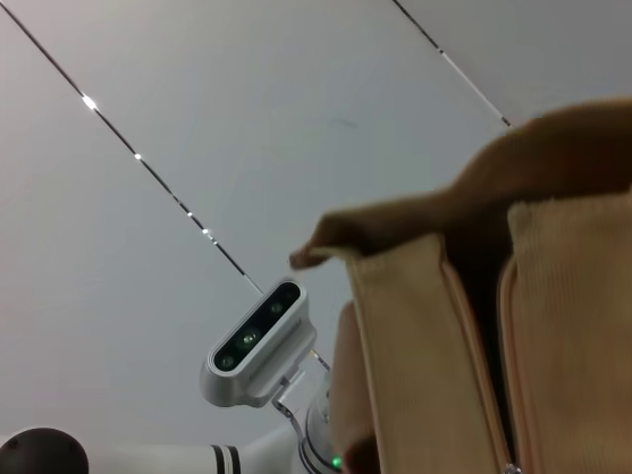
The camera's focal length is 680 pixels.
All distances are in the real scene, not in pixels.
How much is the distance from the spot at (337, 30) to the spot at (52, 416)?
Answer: 0.627 m
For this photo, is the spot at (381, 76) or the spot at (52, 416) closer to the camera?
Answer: The spot at (52, 416)
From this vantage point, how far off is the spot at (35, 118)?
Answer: 0.896 m
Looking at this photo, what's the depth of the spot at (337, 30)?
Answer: 0.975 m
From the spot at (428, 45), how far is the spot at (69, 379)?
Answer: 0.657 m
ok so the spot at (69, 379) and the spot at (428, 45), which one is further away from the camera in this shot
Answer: The spot at (428, 45)
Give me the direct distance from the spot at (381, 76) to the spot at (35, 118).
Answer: 0.462 m
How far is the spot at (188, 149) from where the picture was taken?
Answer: 0.916 m
